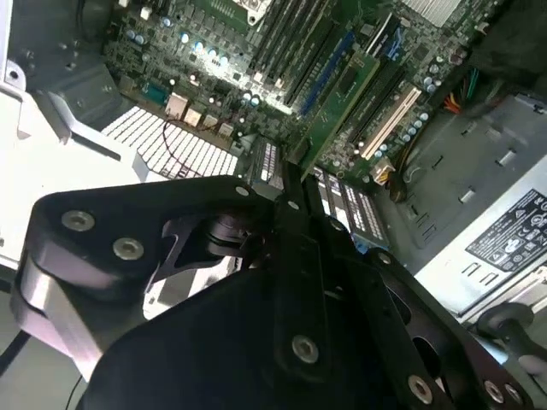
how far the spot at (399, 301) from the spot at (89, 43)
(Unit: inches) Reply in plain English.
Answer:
It comes to 12.6 inches.
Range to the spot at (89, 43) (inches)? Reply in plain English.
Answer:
Estimated at 11.5 inches.
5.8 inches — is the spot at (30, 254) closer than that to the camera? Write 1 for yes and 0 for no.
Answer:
1
